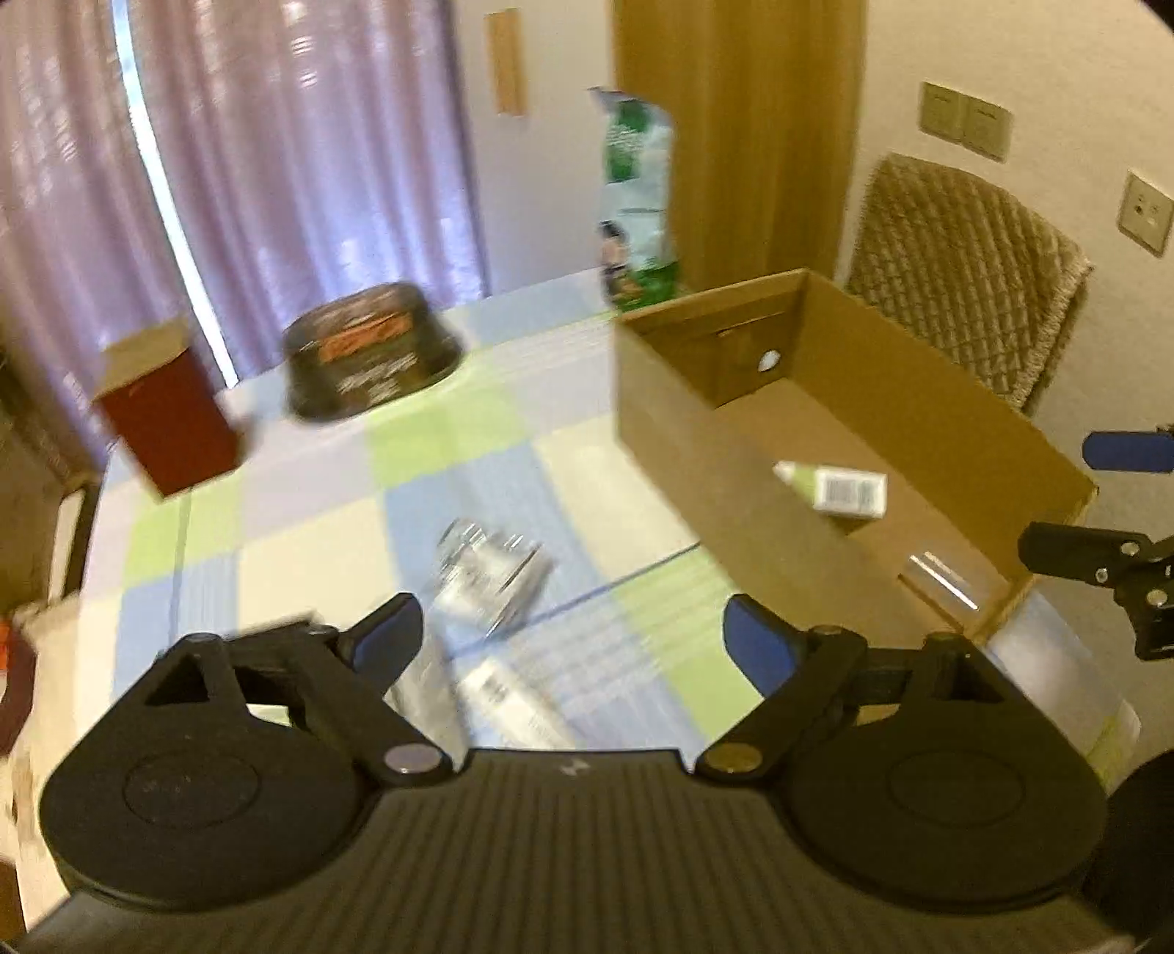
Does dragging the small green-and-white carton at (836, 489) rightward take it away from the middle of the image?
yes
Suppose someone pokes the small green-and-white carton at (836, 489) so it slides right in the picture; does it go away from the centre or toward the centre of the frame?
away from the centre
